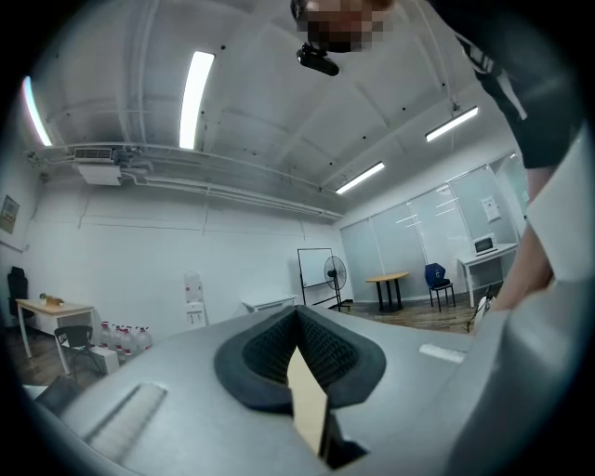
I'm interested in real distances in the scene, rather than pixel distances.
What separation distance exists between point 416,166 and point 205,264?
5114 millimetres

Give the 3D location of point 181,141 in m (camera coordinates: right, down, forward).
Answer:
(-1.397, -1.160, 1.205)

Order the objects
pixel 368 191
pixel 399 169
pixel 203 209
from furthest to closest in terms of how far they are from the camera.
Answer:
1. pixel 368 191
2. pixel 399 169
3. pixel 203 209

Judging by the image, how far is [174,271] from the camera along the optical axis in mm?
1831

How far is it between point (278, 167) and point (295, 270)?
2.562 metres

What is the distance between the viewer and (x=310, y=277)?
3.104 m

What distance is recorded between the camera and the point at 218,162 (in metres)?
2.413

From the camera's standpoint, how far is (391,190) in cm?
317.0

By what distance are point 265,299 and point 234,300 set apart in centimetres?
57.4

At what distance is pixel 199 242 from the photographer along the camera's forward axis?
2228mm

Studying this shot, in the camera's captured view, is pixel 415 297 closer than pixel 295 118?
No

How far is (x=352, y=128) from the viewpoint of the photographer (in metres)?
2.335

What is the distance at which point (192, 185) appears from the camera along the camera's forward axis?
1.952 m

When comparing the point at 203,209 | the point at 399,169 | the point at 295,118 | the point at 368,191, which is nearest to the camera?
the point at 295,118

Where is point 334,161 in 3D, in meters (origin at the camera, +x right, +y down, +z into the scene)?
(0.951, -1.933, 3.233)

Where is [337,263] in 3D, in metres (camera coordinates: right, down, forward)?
(1.006, 0.665, 3.385)

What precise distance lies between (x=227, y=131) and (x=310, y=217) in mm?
3019

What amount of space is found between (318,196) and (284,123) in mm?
2551

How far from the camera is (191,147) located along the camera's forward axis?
4.373 ft

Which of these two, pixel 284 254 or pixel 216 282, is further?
pixel 284 254

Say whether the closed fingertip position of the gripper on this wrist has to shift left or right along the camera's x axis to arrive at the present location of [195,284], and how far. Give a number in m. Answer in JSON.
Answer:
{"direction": "left", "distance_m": 1.626}

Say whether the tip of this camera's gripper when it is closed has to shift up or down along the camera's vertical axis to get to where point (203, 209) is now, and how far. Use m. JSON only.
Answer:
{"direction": "up", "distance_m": 0.596}

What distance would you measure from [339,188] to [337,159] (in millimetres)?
862

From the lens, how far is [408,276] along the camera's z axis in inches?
106.69

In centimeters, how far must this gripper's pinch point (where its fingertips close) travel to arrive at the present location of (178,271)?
269.1

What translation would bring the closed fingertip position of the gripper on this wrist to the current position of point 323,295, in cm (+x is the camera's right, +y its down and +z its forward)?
(68.3, 148.2, 337.7)

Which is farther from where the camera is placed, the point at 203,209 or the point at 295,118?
the point at 203,209
